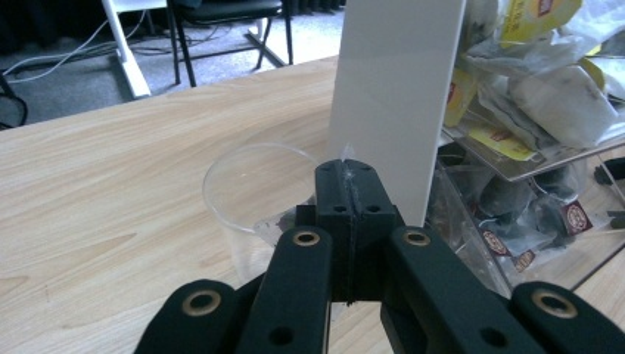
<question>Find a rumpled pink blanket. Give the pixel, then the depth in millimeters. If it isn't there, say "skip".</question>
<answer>skip</answer>
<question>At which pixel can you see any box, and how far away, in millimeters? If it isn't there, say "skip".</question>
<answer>x=394, y=95, 178 mm</answer>
